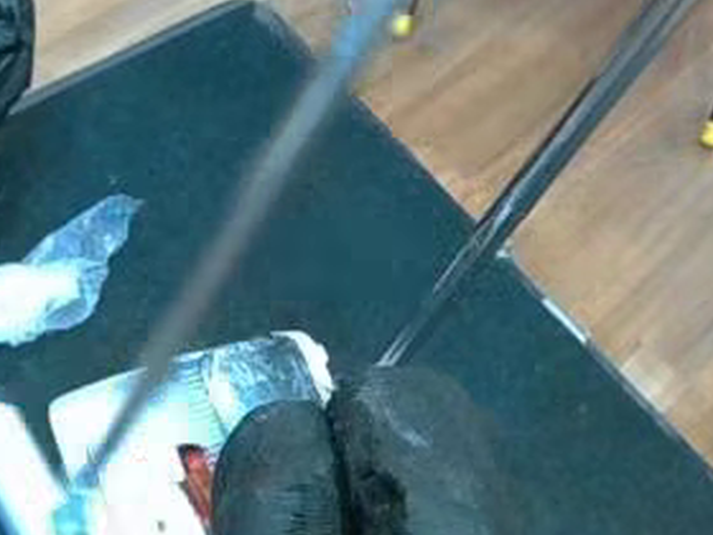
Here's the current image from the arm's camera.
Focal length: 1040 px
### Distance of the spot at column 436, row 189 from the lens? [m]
Estimated at 1.127m.

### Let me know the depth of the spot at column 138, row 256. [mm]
It's 973mm away.

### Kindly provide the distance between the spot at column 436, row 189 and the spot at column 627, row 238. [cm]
~23.2cm

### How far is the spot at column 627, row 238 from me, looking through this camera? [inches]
46.7in, roughly.

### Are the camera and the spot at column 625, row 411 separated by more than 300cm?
Nope

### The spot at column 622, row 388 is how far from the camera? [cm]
107.1cm.

